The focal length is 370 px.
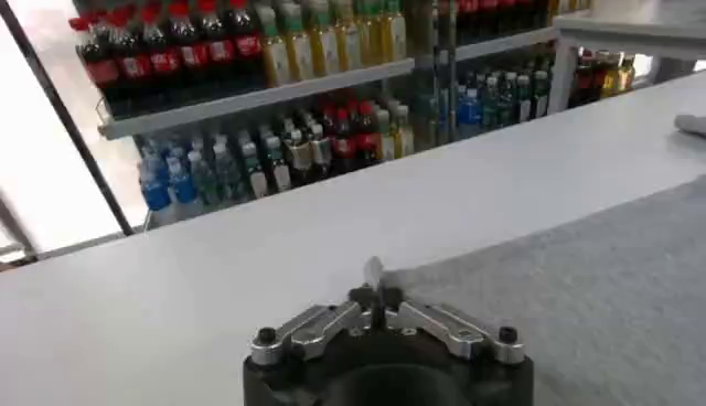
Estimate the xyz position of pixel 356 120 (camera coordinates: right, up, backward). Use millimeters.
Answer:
(8, 265, -1113)

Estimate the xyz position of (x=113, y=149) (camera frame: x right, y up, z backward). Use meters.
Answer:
(-1.005, 0.243, -1.507)

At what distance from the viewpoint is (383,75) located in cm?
108.8

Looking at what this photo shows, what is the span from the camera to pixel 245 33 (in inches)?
36.92

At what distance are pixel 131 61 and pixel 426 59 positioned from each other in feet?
2.602

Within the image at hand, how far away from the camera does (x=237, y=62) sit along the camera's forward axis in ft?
3.138

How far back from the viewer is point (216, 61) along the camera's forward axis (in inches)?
36.94

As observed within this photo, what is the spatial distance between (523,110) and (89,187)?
1.813m

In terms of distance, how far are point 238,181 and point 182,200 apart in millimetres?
173

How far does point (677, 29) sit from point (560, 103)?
0.366 metres

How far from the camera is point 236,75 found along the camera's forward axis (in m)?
0.964

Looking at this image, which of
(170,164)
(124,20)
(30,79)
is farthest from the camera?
(30,79)

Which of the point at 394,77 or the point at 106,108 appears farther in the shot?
the point at 394,77

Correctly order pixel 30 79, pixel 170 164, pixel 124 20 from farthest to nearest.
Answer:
pixel 30 79 → pixel 170 164 → pixel 124 20

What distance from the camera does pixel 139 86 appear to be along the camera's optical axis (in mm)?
908

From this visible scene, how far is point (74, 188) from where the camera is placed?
62.29 inches

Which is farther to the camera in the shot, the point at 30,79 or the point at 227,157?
the point at 30,79

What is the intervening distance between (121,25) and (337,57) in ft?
1.746

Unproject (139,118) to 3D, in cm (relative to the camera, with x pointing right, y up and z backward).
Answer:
(-53.7, 22.3, -90.5)

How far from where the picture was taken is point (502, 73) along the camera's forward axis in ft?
4.057

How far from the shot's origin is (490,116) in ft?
4.139

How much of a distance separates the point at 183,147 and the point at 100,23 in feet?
1.110

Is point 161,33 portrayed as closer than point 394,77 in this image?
Yes
